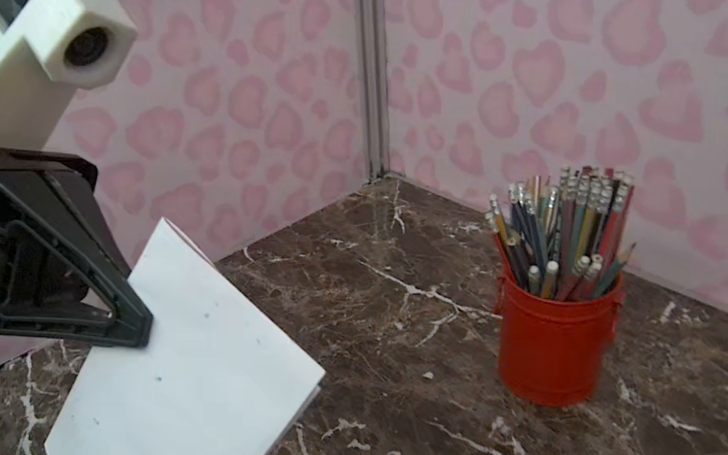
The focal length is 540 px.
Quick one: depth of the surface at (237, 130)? 83.9 centimeters
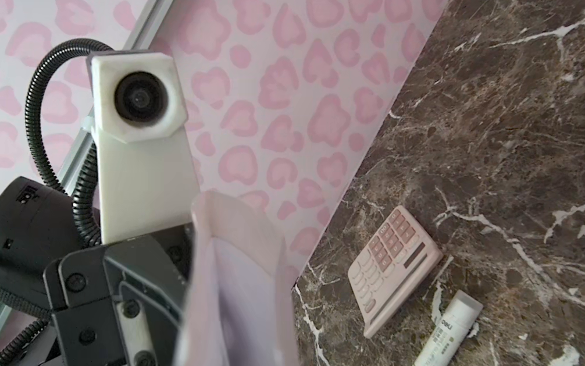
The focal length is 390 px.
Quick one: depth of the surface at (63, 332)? 16.3 centimeters
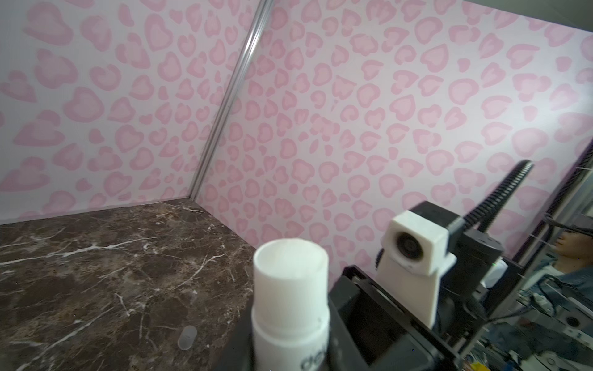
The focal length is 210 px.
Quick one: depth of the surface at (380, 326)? 16.7 centimeters
